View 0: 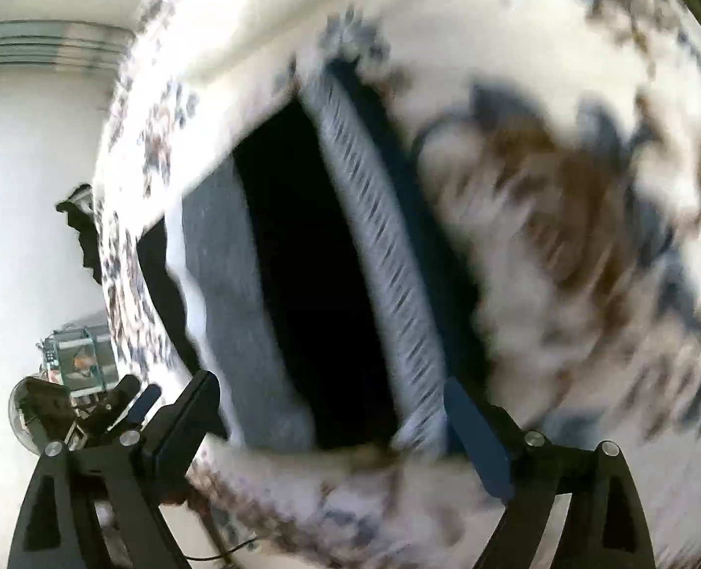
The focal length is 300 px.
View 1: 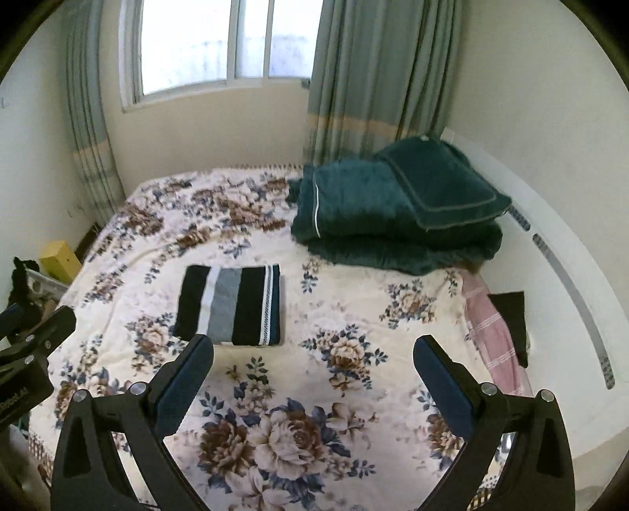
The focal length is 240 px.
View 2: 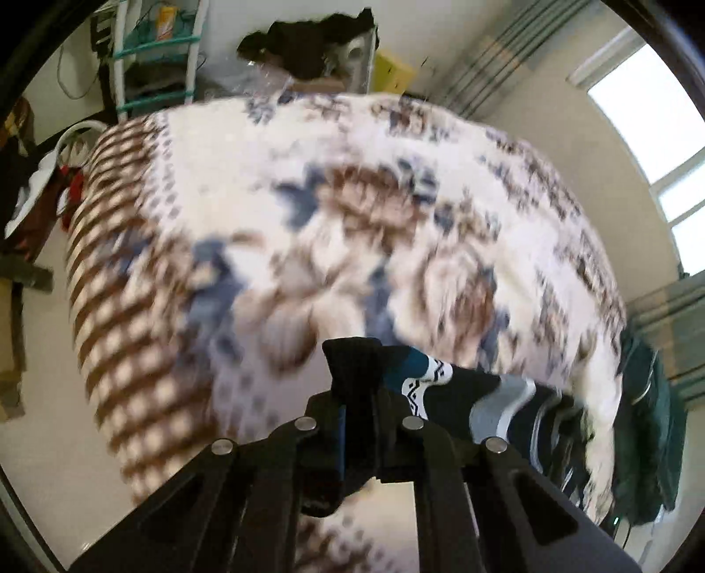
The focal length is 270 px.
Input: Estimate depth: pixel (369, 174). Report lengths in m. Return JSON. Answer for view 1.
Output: {"result_m": 0.905}
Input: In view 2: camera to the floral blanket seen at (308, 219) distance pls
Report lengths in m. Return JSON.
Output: {"result_m": 0.284}
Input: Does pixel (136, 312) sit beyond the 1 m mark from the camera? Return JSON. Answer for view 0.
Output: {"result": false}
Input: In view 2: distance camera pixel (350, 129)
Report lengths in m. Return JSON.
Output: {"result_m": 0.383}
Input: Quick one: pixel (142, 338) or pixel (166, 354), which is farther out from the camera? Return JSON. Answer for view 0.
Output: {"result": "pixel (142, 338)"}
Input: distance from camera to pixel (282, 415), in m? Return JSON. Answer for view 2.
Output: {"result_m": 0.213}
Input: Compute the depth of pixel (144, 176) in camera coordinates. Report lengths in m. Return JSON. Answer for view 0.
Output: {"result_m": 0.368}
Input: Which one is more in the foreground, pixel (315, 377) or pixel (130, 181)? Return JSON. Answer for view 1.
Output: {"result": "pixel (315, 377)"}
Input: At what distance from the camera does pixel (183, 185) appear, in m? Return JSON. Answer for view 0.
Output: {"result_m": 0.295}
